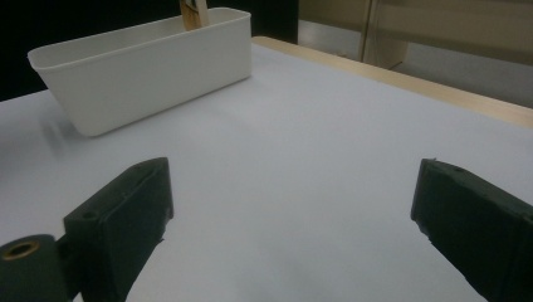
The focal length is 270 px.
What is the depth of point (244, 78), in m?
0.45
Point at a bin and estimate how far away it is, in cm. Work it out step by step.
Position in the image: (143, 69)
Opposite edges: (54, 96), (250, 30)
Size in pixels = sqrt((250 - 54)^2 + (96 - 30)^2) = 207 px
True size ≈ 26.2 cm
Depth = focal length * true size / size in pixels = 270 * 26.2 / 207 = 34.2 cm
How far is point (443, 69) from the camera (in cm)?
201.9
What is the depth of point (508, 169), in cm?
25.4
